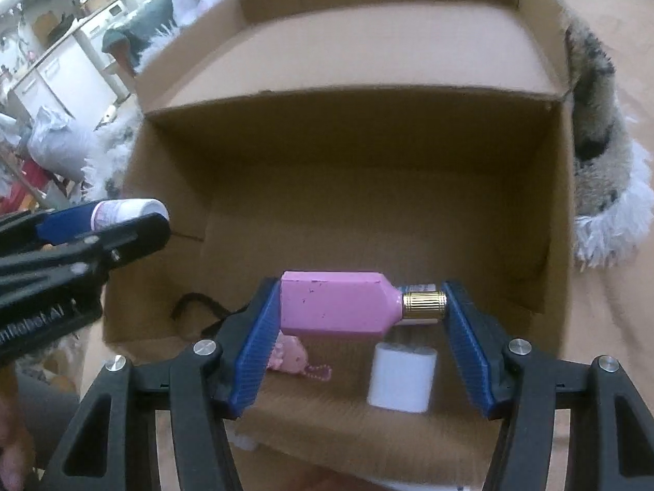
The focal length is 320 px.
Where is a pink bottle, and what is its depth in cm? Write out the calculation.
Position in the image: (318, 302)
Edges: (362, 335), (363, 272)
Apparent size = √((363 − 362)² + (335 − 272)²) = 63 px
Real size ≈ 2.2 cm
Distance = focal length × real size ÷ apparent size = 320 × 2.2 ÷ 63 = 11.2 cm
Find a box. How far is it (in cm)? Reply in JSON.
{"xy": [376, 115], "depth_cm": 16.8}
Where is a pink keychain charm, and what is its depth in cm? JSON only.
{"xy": [289, 356], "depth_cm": 21.2}
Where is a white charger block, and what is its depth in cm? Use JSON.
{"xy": [402, 370], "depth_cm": 18.2}
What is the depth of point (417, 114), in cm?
16.1
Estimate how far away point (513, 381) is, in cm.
6.4
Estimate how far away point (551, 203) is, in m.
0.136
